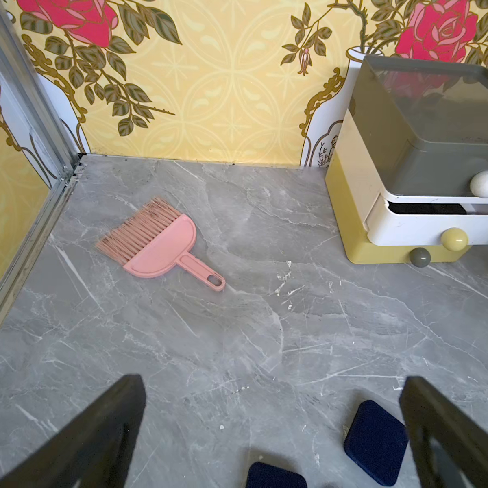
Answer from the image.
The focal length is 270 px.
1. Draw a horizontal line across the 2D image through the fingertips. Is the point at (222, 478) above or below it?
below
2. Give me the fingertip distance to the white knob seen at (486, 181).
13.2 inches
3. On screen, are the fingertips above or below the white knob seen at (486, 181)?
below
